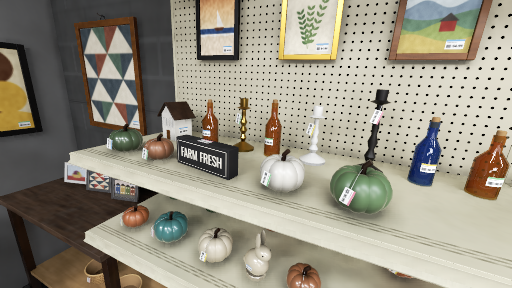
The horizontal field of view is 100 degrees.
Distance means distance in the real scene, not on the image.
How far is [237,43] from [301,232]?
72.2 cm

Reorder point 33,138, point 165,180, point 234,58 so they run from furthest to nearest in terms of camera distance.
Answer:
1. point 33,138
2. point 234,58
3. point 165,180

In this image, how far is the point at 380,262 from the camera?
343 mm

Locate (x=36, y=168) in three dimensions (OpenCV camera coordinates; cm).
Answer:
(-155.4, 17.4, 152.5)

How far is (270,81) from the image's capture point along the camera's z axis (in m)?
0.835

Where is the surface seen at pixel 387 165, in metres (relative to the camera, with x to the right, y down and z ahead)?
(0.430, 0.070, 0.705)

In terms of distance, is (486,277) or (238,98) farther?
(238,98)

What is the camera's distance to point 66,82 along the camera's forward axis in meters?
1.594

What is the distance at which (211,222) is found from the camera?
0.846 metres

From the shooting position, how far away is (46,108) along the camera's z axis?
1525 mm

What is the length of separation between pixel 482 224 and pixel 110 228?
1043 mm

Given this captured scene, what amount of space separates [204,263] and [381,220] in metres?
0.513

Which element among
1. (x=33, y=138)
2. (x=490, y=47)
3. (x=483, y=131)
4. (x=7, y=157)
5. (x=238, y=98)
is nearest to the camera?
(x=490, y=47)

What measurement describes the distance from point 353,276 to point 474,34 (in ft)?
2.409

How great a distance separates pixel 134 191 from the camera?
1319 mm

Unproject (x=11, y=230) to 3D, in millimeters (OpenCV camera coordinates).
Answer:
(-1653, 585, 1457)

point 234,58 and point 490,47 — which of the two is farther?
point 234,58

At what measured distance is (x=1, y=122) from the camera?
1330mm

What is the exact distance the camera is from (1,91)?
4.298ft

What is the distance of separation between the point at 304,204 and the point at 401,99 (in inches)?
19.51

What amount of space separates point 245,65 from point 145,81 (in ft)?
2.378

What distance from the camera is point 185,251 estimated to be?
0.696 meters

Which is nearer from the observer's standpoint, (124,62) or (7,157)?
(124,62)
